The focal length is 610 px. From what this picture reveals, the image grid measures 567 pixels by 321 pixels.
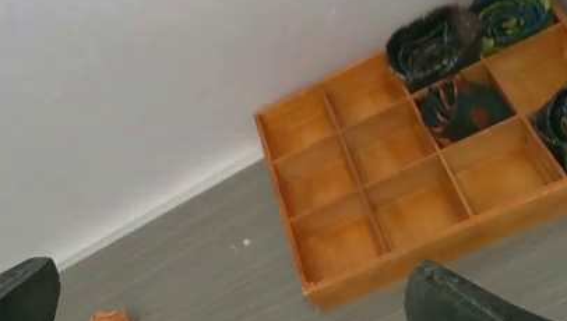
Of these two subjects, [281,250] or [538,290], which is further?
[281,250]

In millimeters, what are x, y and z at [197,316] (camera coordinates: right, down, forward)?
(-98, 177, 672)

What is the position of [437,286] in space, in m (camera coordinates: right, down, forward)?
(0.032, 0.027, 0.128)

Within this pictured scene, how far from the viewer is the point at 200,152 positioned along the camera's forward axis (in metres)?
0.770

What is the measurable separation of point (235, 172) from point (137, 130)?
13.7cm

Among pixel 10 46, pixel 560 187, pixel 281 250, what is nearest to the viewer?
pixel 560 187

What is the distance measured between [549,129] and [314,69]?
0.909 ft

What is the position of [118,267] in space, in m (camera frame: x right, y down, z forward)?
(-0.215, 0.139, 0.764)

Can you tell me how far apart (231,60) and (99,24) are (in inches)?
5.96

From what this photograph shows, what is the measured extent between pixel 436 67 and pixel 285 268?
10.51 inches

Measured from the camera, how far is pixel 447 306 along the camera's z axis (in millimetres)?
122

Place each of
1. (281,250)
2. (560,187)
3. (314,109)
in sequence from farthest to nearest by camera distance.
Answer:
(314,109) > (281,250) > (560,187)

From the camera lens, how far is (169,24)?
25.02 inches

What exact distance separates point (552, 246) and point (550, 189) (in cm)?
5.7

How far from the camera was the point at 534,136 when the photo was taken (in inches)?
22.78

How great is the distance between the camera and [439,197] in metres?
0.629

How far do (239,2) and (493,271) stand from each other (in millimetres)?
369

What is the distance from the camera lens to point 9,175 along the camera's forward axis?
70.1cm

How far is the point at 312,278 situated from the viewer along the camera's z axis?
612 millimetres

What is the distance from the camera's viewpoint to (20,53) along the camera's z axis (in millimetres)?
604

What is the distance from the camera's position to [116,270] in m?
0.763

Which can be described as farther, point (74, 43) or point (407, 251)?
point (74, 43)

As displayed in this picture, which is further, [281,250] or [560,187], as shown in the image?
[281,250]
